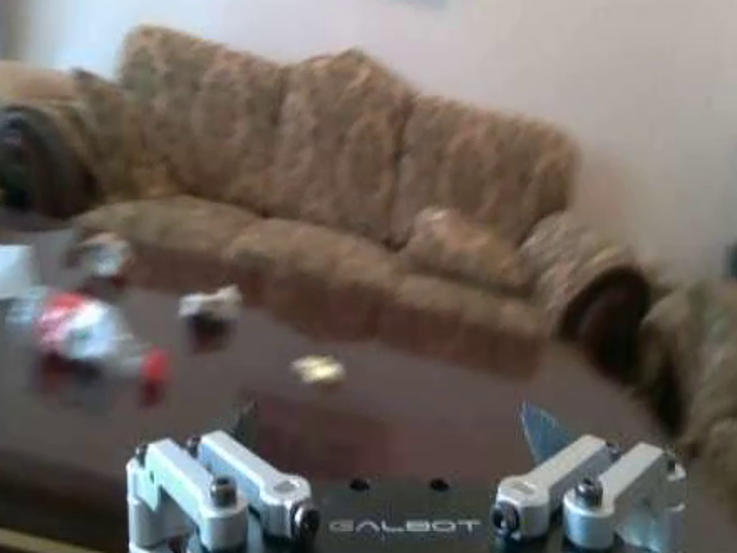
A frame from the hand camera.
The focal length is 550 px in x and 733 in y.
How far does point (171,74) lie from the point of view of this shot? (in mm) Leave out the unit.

2316

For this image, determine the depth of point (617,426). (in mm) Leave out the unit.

1064

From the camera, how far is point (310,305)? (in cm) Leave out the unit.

123.2

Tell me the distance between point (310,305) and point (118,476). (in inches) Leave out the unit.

25.2

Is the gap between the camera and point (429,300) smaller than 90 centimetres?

No.

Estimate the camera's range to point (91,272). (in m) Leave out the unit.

1.099

